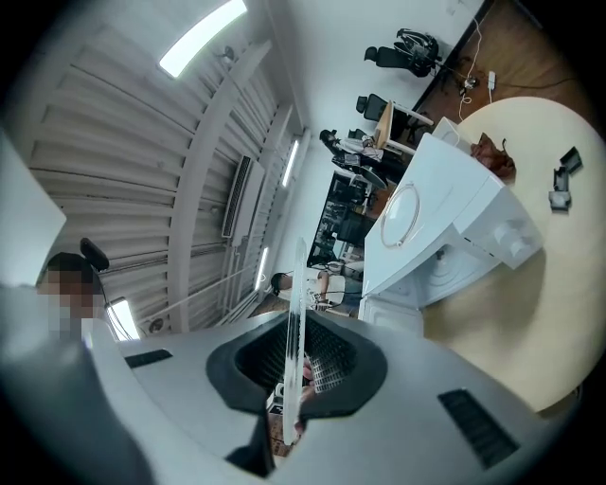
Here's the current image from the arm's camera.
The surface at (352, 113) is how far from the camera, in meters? In camera coordinates, the surface at (352, 113) has a depth of 2.46 m.
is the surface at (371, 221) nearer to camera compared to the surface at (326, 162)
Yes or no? yes
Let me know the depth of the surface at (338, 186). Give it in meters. The distance from the camera to the surface at (338, 186) is 4.47 m.
